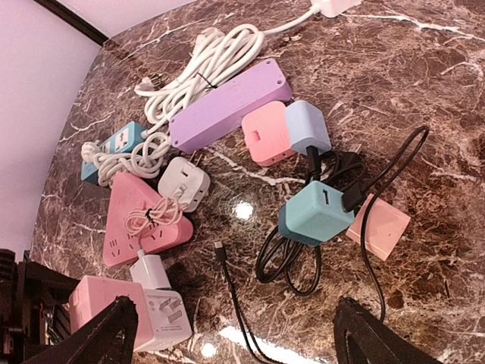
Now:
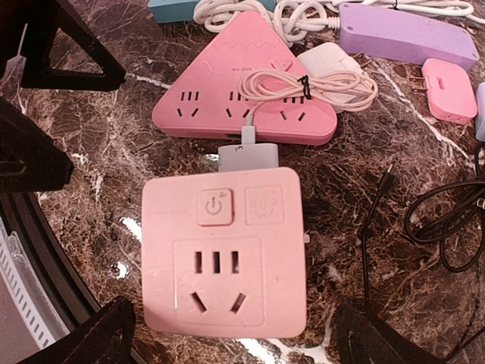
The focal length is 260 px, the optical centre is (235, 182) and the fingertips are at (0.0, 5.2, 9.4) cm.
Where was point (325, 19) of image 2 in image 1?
[166, 140]
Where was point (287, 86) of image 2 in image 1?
[144, 220]
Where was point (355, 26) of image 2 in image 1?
[179, 138]
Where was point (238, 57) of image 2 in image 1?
[122, 209]
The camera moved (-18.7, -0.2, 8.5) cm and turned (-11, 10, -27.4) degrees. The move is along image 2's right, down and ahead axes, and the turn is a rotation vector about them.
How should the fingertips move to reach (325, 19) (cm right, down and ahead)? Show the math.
Match in image 1: (166, 140)
Lens distortion: too large to triangulate
Depth ≈ 21.2 cm
Right of the camera ≈ 8.9 cm
Down from the camera ≈ -16.1 cm
Offset = (right, down, depth) - fingertips = (8.9, -16.1, 21.2) - (0.0, 5.2, 9.4) = (8.9, -21.3, 11.8) cm
Is that point where the fingertips would close? no
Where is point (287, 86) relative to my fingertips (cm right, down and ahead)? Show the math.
Match in image 1: (144, 220)
Lens distortion: small
Without the rotation = (144, 220) rotated by (11, -10, 27.4) degrees = (94, 111)
Shift in x = 94 - 287 = -193 px
Pixels from centre = 94 - 235 = -141 px
Depth = (focal length × move right - pixels from centre × move ahead) / shift = (260 × (-18.7) - (-141) × 8.5) / (-193) = (-4862 - (-1198.5)) / (-193) = -3663.5 / (-193) = 19.0 cm
Right of the camera ≈ 4.0 cm
Down from the camera ≈ -7.4 cm
Offset = (right, down, depth) - fingertips = (4.0, -7.4, 19.0) - (0.0, 5.2, 9.4) = (4.0, -12.6, 9.6) cm
Is that point where the fingertips would close? no
